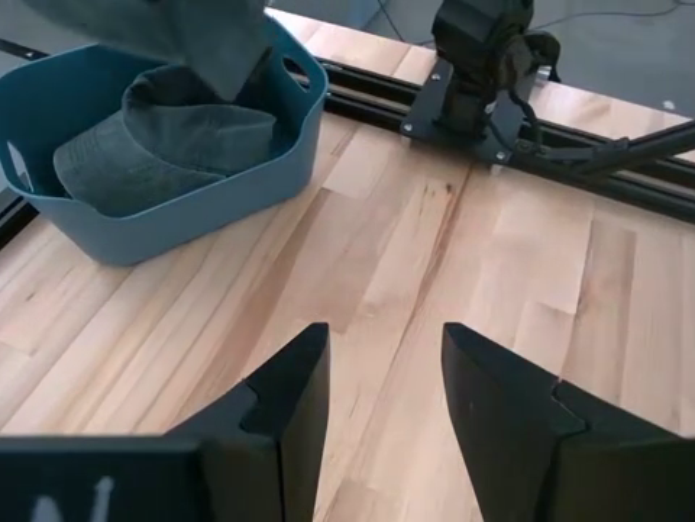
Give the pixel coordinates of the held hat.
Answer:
[190,36]

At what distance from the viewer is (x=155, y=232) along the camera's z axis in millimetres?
409

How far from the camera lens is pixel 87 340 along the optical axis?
15.54 inches

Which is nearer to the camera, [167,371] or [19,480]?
[19,480]

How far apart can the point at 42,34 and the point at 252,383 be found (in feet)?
9.128

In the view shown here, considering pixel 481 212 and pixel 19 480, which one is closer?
pixel 19 480

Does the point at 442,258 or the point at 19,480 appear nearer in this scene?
the point at 19,480

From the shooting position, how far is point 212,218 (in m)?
0.439

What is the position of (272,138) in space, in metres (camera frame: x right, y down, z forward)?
(-0.070, -0.115, 0.441)

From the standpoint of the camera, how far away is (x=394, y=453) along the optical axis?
35.2cm

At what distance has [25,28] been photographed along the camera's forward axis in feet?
7.272

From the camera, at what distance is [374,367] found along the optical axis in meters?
0.391

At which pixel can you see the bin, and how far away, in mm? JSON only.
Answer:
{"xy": [177, 219], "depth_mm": 410}

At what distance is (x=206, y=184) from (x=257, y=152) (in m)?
0.054

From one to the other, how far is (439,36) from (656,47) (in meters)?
2.421

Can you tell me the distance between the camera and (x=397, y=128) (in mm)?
555

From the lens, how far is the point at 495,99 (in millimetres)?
496

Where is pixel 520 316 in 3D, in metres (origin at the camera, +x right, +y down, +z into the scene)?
(0.157, 0.051, 0.424)

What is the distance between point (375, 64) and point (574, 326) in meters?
0.420
